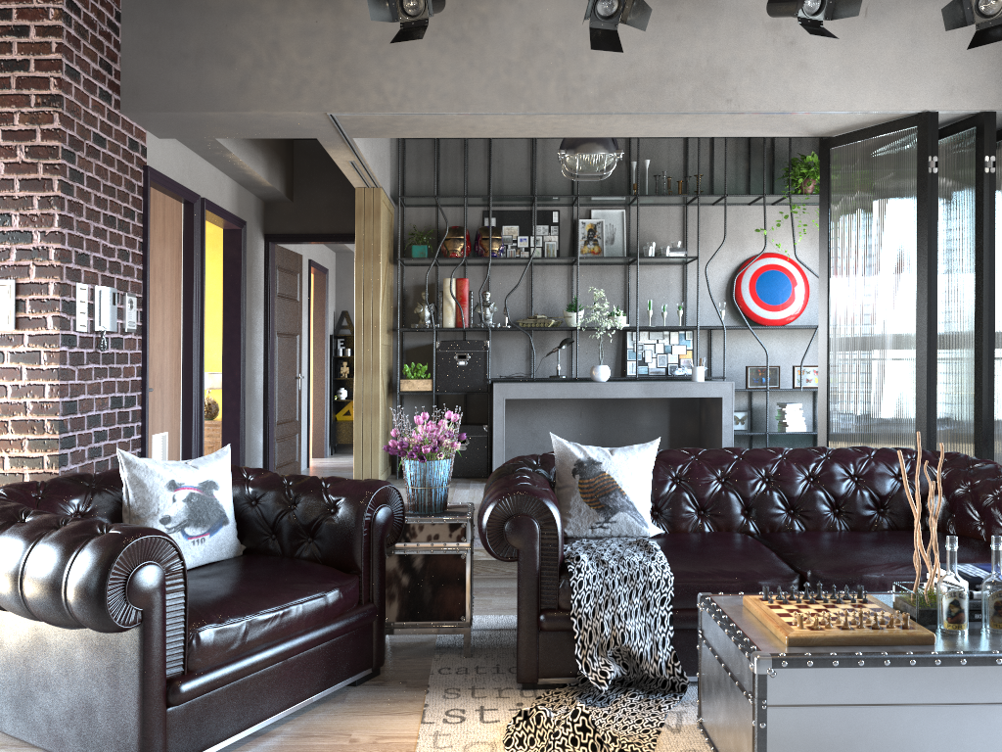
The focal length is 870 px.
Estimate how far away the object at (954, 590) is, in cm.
257.4
